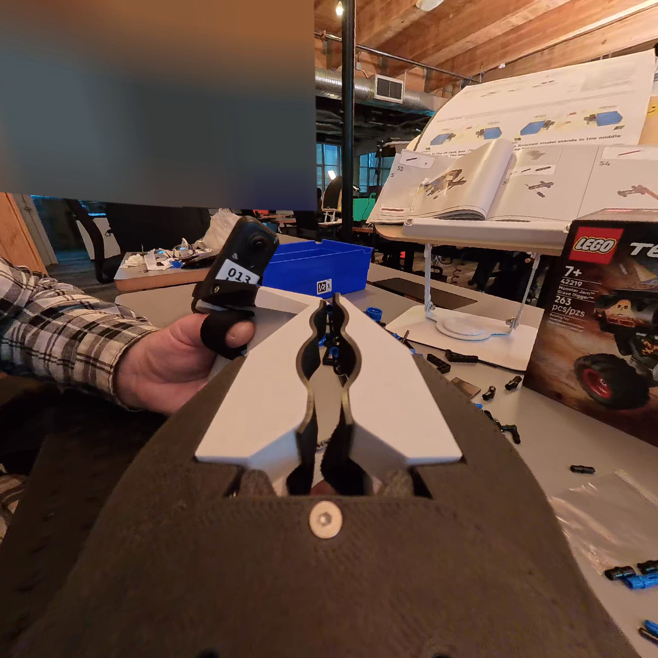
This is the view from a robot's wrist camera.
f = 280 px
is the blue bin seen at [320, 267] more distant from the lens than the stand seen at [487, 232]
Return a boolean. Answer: true
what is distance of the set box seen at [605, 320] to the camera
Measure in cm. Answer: 25.3
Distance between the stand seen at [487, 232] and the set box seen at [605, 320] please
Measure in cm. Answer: 16.4
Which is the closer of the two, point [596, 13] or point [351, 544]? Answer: point [351, 544]
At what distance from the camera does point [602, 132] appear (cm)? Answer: 34.9
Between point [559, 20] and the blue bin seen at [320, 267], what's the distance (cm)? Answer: 664.9
